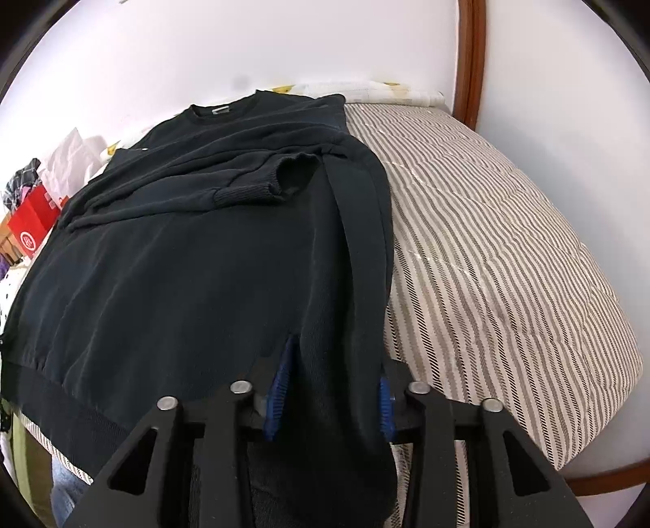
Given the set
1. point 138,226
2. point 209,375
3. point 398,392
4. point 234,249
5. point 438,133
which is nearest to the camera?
point 398,392

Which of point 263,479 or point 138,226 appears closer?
point 263,479

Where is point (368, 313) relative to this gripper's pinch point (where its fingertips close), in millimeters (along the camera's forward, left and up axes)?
(-10, -18, 18)

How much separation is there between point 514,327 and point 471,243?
77 mm

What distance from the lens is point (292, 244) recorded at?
0.530ft

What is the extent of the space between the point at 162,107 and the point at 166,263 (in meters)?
0.568

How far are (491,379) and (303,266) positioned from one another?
132 mm

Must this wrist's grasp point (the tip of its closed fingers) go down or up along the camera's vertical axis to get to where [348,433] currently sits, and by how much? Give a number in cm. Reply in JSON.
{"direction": "down", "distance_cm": 3.0}

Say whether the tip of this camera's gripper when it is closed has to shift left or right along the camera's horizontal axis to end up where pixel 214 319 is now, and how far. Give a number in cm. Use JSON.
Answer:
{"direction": "left", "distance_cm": 6.5}

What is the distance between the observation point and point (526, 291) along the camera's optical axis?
0.149m

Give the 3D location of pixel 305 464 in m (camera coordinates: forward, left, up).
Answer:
(0.086, 0.010, -0.082)

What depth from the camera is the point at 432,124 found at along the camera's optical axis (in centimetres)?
38.0

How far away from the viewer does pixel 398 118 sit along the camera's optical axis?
0.386 meters

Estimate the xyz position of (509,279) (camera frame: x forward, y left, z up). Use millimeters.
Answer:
(157, -138, -4)

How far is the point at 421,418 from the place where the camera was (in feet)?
0.206

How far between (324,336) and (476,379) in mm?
89

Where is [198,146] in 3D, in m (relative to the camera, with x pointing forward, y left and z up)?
(0.274, 0.176, 0.172)

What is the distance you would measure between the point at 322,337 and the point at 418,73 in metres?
0.678

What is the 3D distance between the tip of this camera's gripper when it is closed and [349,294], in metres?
0.028

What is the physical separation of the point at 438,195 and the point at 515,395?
0.624 feet

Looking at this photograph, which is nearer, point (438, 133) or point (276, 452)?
point (276, 452)

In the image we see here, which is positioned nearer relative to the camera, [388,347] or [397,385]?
[397,385]

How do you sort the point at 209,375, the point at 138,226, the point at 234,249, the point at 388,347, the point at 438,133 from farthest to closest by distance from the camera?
the point at 438,133 > the point at 138,226 > the point at 234,249 > the point at 388,347 > the point at 209,375

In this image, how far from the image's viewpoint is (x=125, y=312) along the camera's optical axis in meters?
0.127

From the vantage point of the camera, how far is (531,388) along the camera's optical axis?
0.105 metres

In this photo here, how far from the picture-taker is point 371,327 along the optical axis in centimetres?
11.4

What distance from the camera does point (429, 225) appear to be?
19.3cm
